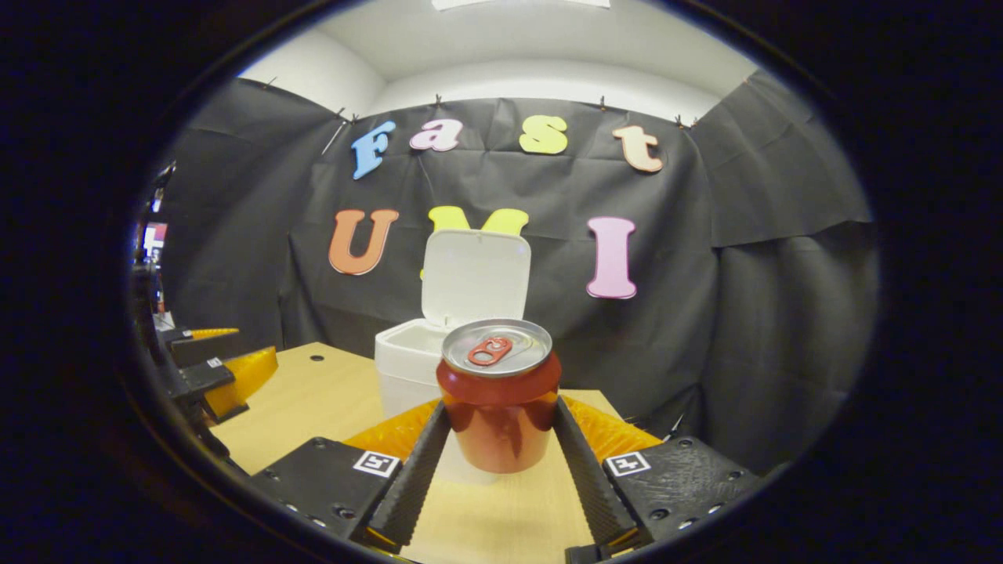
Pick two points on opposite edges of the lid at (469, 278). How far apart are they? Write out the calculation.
Physical size: about 19.3 cm
Opposite edges: (424, 275), (527, 282)
Size in pixels = sqrt((527 - 424)^2 + (282 - 275)^2) = 103 px
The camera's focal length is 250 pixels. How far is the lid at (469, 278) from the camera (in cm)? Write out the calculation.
Distance = focal length * physical size / size in pixels = 250 * 19.3 / 103 = 46.8 cm
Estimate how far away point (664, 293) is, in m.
0.721
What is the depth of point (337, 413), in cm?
42.3
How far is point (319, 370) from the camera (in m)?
0.609
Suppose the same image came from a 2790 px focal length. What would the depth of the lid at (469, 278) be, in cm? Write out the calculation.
Distance = focal length * physical size / size in pixels = 2790 * 19.3 / 103 = 522.8 cm
